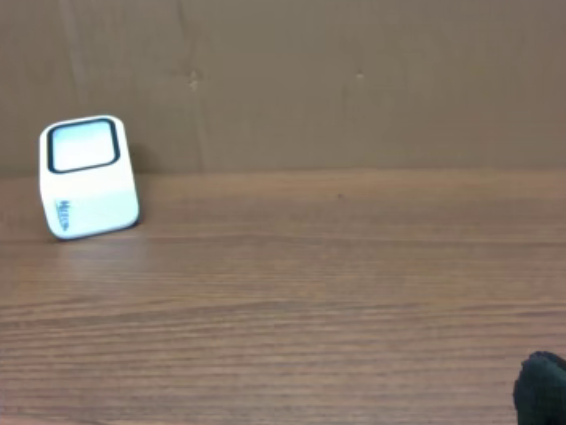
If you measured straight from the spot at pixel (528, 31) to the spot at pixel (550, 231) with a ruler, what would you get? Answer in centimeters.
21.5 cm
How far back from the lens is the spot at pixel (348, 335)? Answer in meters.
0.378 m
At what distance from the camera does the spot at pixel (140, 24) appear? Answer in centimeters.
58.0 cm
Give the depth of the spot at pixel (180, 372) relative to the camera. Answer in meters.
0.355 m
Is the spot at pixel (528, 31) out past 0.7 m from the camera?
no
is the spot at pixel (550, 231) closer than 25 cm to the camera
no
